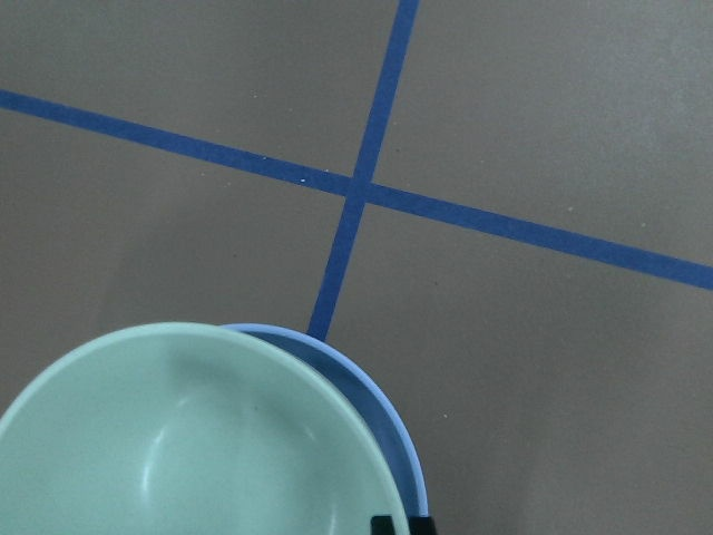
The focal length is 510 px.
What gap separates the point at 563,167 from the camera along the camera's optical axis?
0.791 ft

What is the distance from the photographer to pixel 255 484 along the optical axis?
0.197 meters

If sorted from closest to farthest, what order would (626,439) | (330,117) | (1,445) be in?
1. (1,445)
2. (626,439)
3. (330,117)

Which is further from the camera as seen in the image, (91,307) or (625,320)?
(91,307)

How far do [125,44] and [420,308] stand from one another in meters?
0.215

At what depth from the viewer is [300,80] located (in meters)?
0.264

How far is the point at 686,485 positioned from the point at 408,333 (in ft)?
0.441

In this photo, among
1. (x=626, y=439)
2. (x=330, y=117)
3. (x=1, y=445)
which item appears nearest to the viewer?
(x=1, y=445)

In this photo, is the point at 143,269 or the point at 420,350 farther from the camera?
the point at 143,269

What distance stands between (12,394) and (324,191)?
0.195 m

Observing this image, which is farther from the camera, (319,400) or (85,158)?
(85,158)

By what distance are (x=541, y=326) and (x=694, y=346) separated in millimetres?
65

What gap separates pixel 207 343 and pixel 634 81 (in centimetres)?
22.4

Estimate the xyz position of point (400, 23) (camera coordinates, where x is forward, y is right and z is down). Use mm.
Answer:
(260, 22, -122)

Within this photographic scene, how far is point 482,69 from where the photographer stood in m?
0.252

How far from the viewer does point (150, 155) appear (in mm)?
272

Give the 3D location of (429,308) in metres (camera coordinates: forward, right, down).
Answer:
(0.242, 0.034, 0.020)

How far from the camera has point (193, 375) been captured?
0.190 meters

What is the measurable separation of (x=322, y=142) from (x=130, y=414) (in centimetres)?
15.1

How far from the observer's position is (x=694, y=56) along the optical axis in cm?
23.8

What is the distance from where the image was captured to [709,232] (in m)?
0.229

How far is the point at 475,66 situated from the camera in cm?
25.2

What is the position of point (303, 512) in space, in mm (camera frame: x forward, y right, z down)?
(195, -20, 94)
